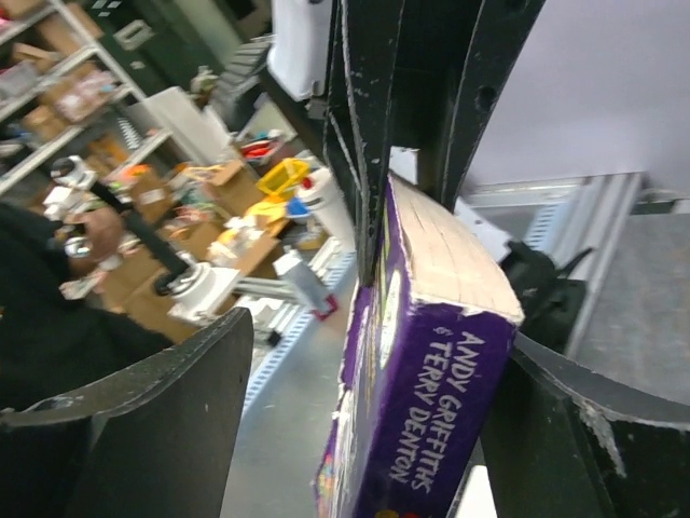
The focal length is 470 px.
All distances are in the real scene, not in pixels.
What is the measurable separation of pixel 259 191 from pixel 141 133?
3.457 feet

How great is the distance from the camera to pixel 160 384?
8.4 centimetres

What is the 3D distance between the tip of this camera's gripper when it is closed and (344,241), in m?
0.775

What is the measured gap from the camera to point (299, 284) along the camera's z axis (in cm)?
77.8

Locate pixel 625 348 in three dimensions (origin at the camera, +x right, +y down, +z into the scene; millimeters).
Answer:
(303, 96, 489)

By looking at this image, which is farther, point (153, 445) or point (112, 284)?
point (112, 284)

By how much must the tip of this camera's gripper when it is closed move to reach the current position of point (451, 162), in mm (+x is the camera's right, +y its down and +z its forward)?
(38, -55, 32)

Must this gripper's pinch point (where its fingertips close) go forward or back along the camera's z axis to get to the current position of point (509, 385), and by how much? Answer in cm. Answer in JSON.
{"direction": "back", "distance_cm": 5.2}

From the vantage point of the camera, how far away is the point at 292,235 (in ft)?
9.812

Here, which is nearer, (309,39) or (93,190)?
(309,39)

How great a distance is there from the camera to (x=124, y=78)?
3382mm

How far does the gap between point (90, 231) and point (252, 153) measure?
2874 mm

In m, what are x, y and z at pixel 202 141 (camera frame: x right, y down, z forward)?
(-1.098, -0.902, 3.626)

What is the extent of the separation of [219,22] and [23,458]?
205.73 inches

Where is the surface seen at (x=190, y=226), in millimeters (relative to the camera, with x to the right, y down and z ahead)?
(-997, -213, 3044)

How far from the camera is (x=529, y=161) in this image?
0.755 metres

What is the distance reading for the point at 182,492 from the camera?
0.294 ft

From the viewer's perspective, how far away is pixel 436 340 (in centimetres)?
9.9

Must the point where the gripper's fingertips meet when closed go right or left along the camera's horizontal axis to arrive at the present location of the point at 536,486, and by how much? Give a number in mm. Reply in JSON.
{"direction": "right", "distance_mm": 31}

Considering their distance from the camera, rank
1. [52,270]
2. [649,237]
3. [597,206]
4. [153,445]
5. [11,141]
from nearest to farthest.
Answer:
[153,445], [649,237], [597,206], [52,270], [11,141]

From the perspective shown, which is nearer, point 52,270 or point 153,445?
point 153,445

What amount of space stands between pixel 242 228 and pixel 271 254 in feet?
0.810

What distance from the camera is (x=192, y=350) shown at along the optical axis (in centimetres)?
10.4

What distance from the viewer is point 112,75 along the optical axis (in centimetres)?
335.0

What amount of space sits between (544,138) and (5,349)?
1001 mm

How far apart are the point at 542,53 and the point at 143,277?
229.9 centimetres

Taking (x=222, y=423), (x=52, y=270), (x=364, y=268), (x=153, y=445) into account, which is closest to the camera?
(x=153, y=445)
